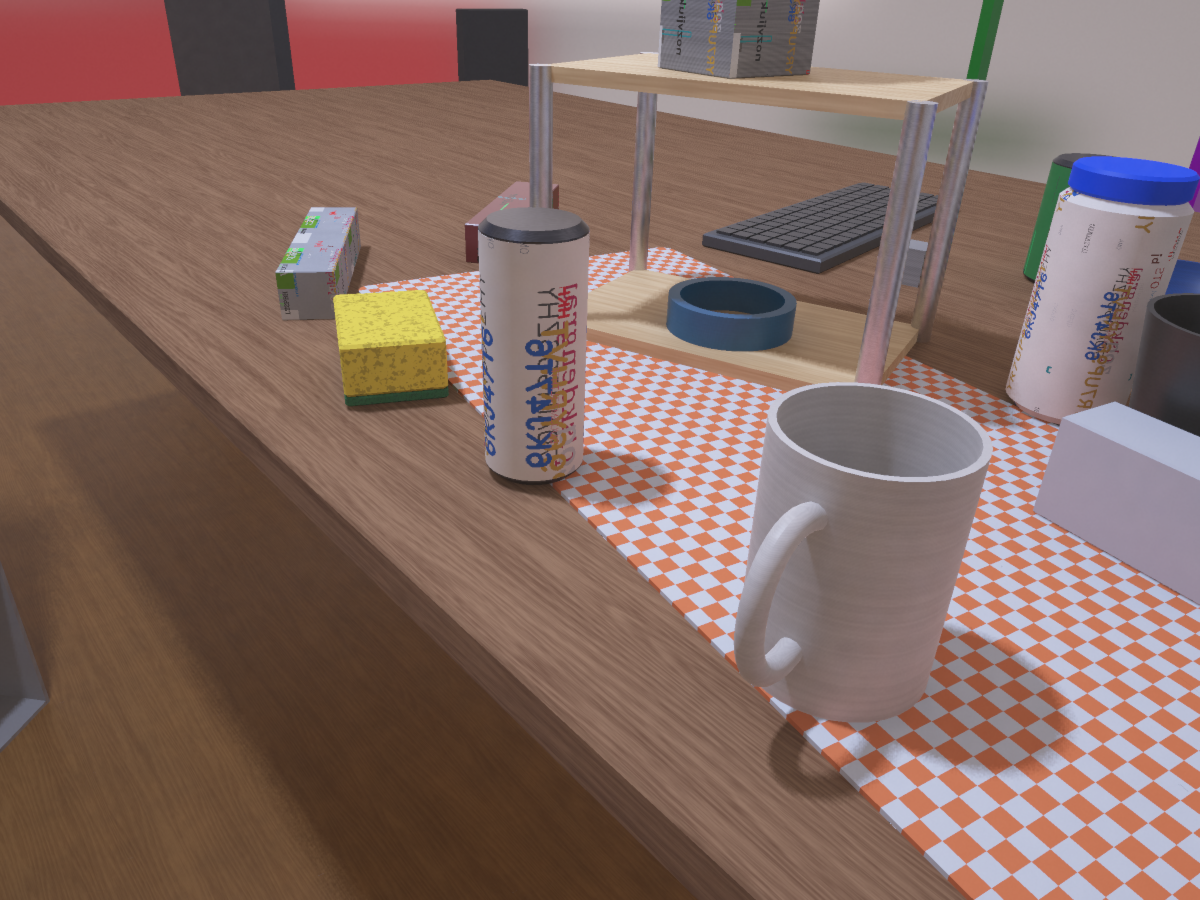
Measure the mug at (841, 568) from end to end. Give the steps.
Actual size ~ 12.6 cm
Edges: (802, 711), (892, 387)
Size in the image = sqrt((892 - 802)**2 + (711 - 387)**2) = 336 px
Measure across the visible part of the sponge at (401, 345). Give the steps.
Actual size ~ 6.2 cm
Edges: (339, 351), (445, 341)
Size in the image = sqrt((445 - 339)**2 + (351 - 341)**2) = 106 px
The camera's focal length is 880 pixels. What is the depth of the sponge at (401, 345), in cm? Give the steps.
Distance from the camera = focal length * actual size / size in the image = 880 * 6.2 / 106 = 51.5 cm
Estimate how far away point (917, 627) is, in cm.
30.7
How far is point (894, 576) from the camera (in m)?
0.29
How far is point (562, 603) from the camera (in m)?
0.38
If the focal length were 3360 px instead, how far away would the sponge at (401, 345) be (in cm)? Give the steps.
Distance from the camera = focal length * actual size / size in the image = 3360 * 6.2 / 106 = 196.5 cm
